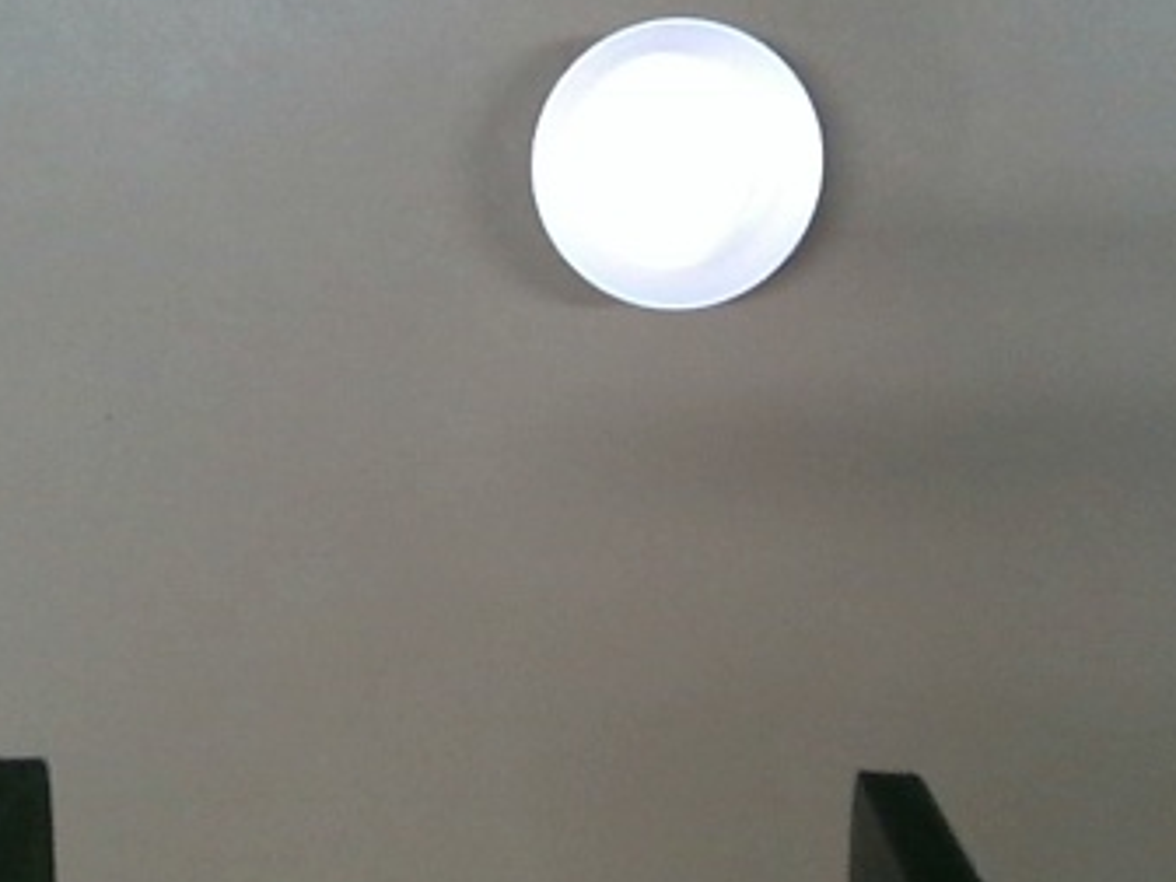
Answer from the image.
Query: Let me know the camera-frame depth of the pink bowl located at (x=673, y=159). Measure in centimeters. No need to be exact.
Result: I'd say 60 centimeters.
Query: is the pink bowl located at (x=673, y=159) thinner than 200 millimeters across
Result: Yes
